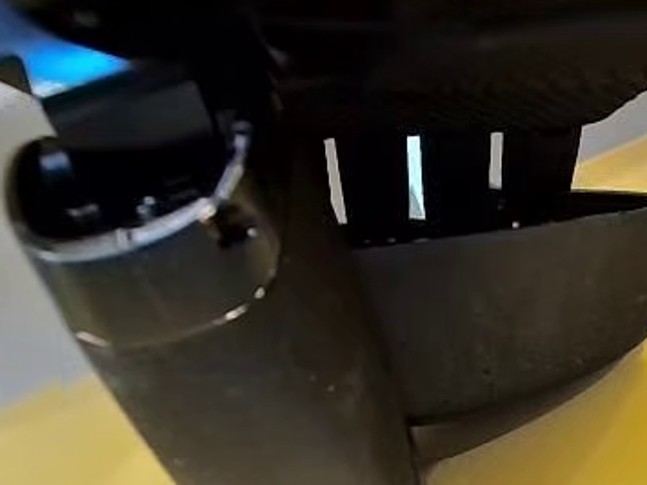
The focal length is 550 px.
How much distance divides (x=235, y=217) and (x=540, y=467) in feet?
0.280

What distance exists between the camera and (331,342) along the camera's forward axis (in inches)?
2.56

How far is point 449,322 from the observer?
3.23 inches

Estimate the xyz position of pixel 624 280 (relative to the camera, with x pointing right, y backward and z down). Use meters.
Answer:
(0.053, -0.091, 0.006)

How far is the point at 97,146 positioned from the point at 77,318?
0.018 meters

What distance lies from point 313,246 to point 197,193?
0.013m

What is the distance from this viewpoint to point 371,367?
0.071m

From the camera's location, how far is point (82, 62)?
0.061m

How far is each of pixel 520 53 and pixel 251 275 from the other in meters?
0.035

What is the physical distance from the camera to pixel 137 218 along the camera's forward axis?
60 millimetres

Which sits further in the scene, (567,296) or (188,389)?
(567,296)

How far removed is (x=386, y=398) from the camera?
0.242 ft

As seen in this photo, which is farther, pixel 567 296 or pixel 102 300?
pixel 567 296

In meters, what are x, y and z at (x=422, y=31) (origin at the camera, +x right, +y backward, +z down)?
(0.010, -0.054, -0.019)

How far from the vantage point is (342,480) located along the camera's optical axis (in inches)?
2.70

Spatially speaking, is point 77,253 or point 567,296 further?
point 567,296

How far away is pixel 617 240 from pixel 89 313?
0.080m

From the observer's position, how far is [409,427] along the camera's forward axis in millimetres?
81

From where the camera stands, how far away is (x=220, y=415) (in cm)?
6.4

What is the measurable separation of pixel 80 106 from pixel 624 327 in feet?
0.292

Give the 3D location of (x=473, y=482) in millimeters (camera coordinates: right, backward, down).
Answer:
(31, -106, 50)
